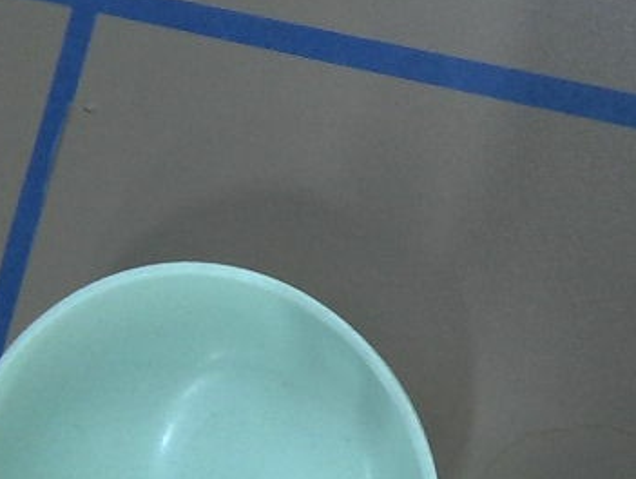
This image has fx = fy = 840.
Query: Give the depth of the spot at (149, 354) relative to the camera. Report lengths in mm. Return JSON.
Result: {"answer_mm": 251}
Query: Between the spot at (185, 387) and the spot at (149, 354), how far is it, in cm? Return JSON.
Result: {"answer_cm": 2.0}
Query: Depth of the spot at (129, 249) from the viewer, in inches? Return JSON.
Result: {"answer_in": 11.4}
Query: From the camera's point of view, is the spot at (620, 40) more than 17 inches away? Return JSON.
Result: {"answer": false}
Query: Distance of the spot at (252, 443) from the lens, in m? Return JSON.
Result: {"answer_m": 0.260}
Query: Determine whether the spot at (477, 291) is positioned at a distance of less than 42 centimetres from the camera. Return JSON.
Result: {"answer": true}
